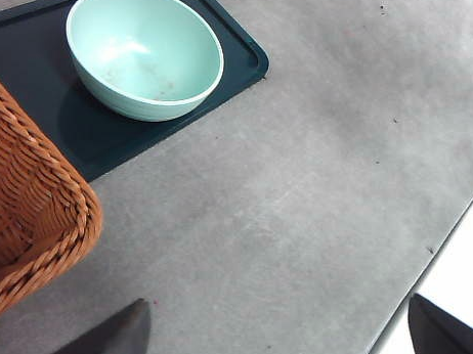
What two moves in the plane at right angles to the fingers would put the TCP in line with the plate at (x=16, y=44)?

left: 218 millimeters, then up: 55 millimeters

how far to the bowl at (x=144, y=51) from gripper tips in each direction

left: 125 millimeters, then up: 47 millimeters, then forward: 339 millimeters

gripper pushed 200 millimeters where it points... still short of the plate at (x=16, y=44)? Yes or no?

yes

